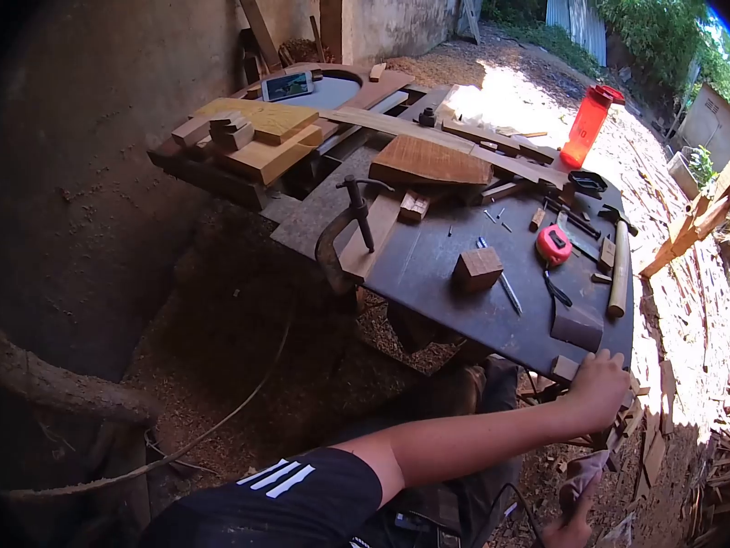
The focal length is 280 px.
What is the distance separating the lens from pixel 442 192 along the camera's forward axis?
0.440 meters

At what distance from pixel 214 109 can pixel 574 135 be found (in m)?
0.898

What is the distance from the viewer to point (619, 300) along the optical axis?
1.080 ft

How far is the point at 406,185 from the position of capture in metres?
0.433

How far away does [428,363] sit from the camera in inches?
42.43

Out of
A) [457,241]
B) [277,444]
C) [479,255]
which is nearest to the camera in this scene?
[479,255]

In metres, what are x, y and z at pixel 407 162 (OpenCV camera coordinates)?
(0.069, -0.182, 0.432)

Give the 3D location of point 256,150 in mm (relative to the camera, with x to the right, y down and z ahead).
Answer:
(-195, -221, 441)

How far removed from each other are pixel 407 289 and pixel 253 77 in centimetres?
106.7

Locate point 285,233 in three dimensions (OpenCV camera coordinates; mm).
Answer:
(-126, -63, 429)

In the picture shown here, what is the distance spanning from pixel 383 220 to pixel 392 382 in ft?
2.367

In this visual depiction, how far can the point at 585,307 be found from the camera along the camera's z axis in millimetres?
340

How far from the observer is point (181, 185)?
88.3 centimetres

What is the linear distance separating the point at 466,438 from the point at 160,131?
1181 mm

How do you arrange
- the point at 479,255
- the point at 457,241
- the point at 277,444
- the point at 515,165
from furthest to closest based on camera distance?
the point at 277,444
the point at 515,165
the point at 457,241
the point at 479,255

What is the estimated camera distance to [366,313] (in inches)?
43.81

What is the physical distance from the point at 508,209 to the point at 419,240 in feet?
0.634

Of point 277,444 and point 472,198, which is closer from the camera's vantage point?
point 472,198

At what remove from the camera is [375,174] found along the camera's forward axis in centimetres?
44.6

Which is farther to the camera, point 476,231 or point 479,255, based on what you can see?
point 476,231

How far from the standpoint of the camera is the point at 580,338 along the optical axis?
0.319m

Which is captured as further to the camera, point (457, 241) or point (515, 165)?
point (515, 165)

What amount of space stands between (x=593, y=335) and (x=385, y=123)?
56.4 centimetres
